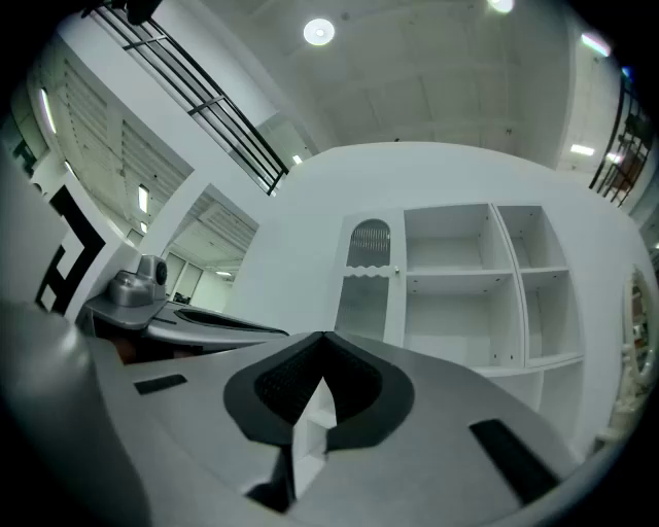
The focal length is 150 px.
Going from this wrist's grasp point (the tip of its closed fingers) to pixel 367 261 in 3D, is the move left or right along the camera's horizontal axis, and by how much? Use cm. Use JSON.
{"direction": "right", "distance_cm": 16.9}

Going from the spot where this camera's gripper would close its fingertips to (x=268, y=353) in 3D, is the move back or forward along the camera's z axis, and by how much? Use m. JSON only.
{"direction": "back", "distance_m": 0.036}

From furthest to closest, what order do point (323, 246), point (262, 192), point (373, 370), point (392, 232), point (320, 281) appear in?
point (262, 192)
point (323, 246)
point (320, 281)
point (392, 232)
point (373, 370)

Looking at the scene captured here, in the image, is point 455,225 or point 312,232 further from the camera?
point 312,232

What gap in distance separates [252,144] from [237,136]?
0.28 m

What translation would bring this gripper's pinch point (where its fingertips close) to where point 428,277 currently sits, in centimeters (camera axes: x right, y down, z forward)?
(37.1, 1.4, 38.9)

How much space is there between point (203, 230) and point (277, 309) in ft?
8.35

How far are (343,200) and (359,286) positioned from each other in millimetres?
930

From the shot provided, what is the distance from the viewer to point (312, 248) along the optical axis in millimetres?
1154

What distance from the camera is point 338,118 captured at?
10.867 feet

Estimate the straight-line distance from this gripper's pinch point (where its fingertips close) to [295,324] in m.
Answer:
0.88

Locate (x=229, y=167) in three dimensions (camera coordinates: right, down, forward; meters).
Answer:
(-1.106, -1.037, 1.440)

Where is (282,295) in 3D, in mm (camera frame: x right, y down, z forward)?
(-312, 263, 1058)

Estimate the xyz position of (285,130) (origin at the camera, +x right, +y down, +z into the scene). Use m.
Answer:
(-0.901, -2.818, 2.776)

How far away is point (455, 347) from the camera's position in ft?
1.60

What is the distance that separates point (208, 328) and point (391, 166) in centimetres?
160.0

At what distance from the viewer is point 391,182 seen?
1120mm

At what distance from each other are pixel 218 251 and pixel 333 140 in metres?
4.06

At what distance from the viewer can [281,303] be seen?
102.9 centimetres

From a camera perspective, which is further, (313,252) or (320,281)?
(313,252)

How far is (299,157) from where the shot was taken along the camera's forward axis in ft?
11.13

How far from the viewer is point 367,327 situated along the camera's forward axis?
0.50m

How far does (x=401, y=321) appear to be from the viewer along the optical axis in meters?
0.45

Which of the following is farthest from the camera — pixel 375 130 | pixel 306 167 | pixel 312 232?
pixel 375 130

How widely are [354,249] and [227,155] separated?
1834 millimetres

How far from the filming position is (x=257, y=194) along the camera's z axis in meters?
1.81

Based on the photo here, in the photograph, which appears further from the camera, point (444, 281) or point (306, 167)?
point (306, 167)
